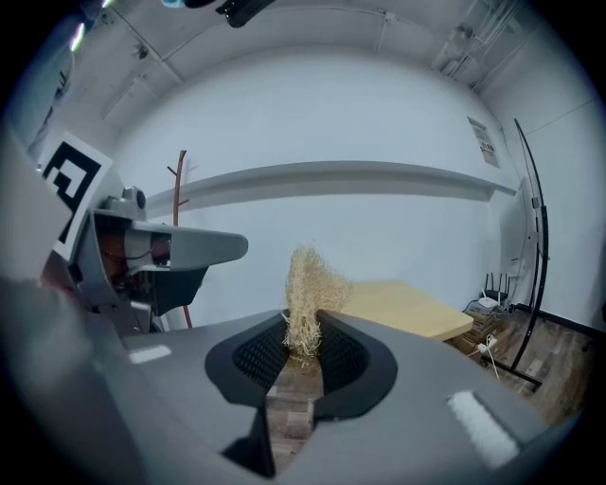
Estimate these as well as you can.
(1) Which is nearer to the camera, would you say: the tuft at (x=310, y=288) or the table at (x=407, y=307)?
Solution: tuft
(2) How far is the surface at (x=383, y=231) from where the picture was taken? [mm] Leave out the unit.
Solution: 841
(3) which of the surface at (x=418, y=303) and the surface at (x=328, y=209) does the camera see from farther away
Solution: surface at (x=328, y=209)
(4) I need to know: is the surface at (x=345, y=214) over 1400 millimeters from the camera?
Solution: no
(5) Which is closer: the surface at (x=358, y=148), the surface at (x=389, y=174)?
Solution: surface at (x=358, y=148)
